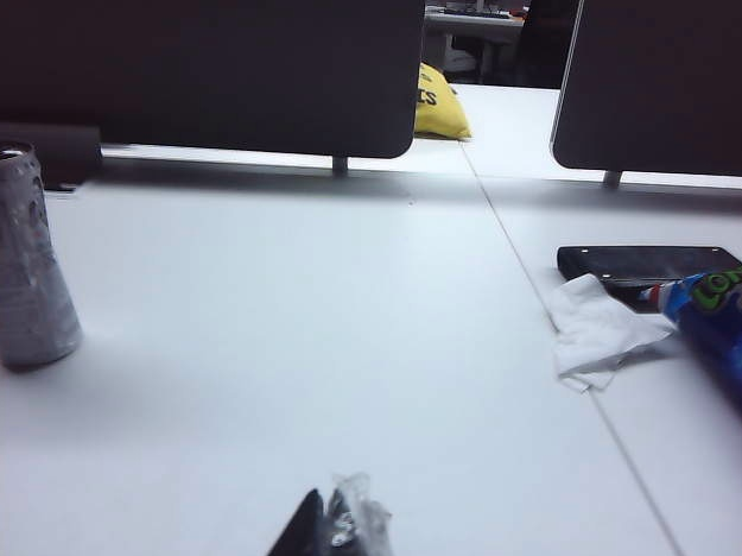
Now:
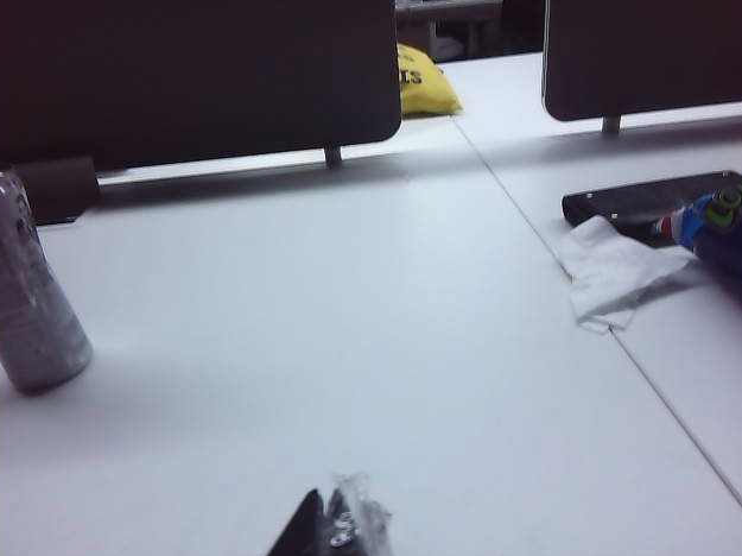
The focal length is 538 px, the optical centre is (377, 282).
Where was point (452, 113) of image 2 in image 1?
[461, 139]
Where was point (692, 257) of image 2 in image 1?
[673, 328]
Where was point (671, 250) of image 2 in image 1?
[654, 317]
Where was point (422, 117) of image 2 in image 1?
[431, 137]
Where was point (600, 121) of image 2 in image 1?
[602, 173]
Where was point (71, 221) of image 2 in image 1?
[71, 191]
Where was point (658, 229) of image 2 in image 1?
[645, 297]
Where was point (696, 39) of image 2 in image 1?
[705, 111]
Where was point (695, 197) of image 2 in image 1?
[684, 270]
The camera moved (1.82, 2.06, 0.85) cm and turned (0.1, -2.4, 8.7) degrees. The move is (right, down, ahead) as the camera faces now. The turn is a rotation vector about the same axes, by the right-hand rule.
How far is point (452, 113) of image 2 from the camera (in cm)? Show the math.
Match in image 1: (461, 139)
Lens distortion: small
With the camera's turn undone = (461, 139) rotated by (-0.1, 2.4, -8.7) degrees = (461, 126)
Disparity in y = 126 - 113 = 13 px
Pixels from centre = 126 - 282 = -156 px
Depth = (focal length × move down - pixels from centre × move ahead) / disparity = (538 × 2.06 - (-156) × 0.85) / 13 = (1108.28 - (-132.6)) / 13 = 1240.88 / 13 = 95.5 cm
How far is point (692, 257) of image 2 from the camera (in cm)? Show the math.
Match in image 1: (673, 328)
Lens distortion: small
With the camera's turn undone = (673, 328) rotated by (-0.1, 2.4, -8.7) degrees = (707, 282)
Disparity in y = 282 - 257 = 25 px
Pixels from centre = 282 - 282 = 0 px
Depth = (focal length × move down - pixels from centre × move ahead) / disparity = (538 × 2.06 - 0 × 0.85) / 25 = (1108.28 - 0) / 25 = 1108.28 / 25 = 44.3 cm
